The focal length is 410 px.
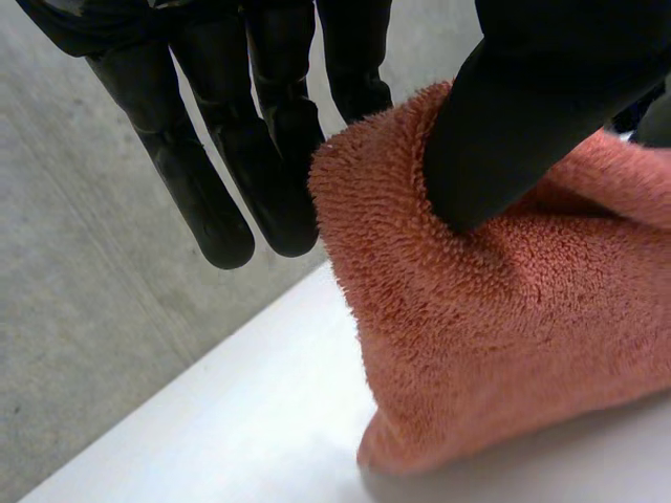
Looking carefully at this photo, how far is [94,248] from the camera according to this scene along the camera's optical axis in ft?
1.96

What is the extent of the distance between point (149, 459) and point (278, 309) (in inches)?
11.77

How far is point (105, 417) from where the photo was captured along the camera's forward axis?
594mm

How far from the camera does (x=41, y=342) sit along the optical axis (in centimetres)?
55.4

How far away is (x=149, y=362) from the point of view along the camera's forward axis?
2.073 feet

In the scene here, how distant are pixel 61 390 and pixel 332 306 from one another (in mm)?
393

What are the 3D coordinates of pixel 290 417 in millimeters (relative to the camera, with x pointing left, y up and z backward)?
(44, -158, -398)

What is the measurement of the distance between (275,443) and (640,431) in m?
0.28

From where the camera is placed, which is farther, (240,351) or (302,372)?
(240,351)

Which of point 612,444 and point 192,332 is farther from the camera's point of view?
point 192,332

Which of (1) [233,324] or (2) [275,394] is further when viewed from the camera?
(1) [233,324]

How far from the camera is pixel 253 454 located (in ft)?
1.23

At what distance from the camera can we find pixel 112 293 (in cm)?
60.7

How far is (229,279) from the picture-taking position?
0.71 meters

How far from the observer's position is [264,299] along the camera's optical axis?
2.458ft

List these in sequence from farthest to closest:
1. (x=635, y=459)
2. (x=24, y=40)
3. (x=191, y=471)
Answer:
(x=24, y=40)
(x=191, y=471)
(x=635, y=459)

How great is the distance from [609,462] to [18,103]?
0.73m

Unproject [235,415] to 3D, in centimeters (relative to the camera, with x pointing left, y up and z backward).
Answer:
(11.1, -17.7, -45.1)

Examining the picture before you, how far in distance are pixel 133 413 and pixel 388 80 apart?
0.84 meters

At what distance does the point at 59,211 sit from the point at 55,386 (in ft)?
0.80

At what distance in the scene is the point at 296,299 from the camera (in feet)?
2.32

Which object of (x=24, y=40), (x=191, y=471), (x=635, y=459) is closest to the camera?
(x=635, y=459)

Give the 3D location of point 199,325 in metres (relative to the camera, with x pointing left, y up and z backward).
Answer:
(0.226, -0.116, -0.679)
